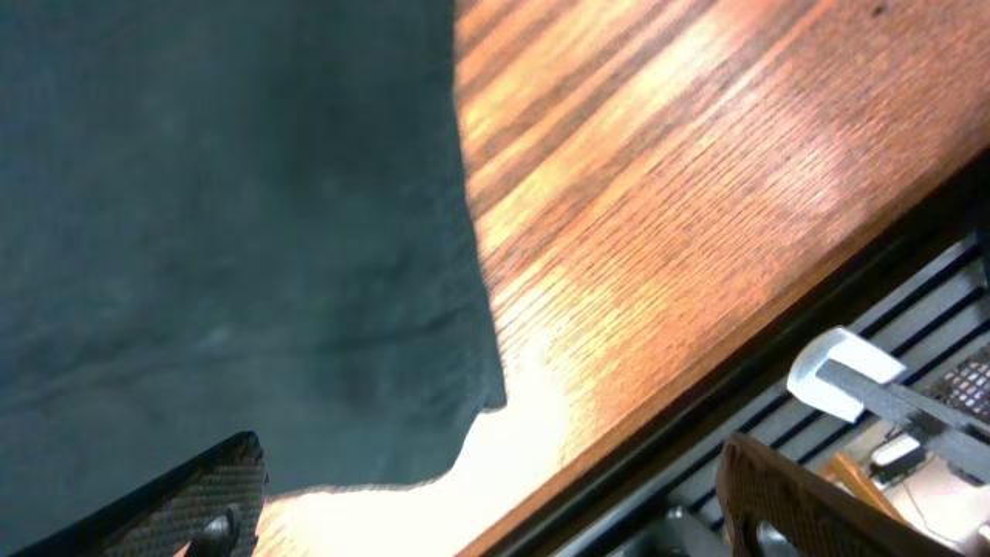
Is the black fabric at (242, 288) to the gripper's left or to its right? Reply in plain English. Horizontally, the black fabric at (242, 288) is offset from the gripper to the left.
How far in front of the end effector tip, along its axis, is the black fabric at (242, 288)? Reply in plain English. The axial distance from the jaws to the black fabric at (242, 288) is 3.8 centimeters.
